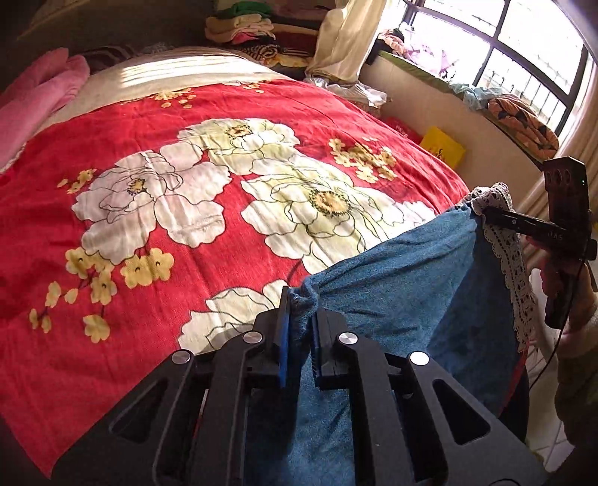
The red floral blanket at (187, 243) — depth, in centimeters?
approximately 16.1 centimeters

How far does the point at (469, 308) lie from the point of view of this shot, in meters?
approximately 0.155 meters

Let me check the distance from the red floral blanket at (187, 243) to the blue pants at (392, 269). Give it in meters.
approximately 0.150 meters

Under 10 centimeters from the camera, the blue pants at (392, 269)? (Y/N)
N

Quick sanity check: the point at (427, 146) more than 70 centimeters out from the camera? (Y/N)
Y

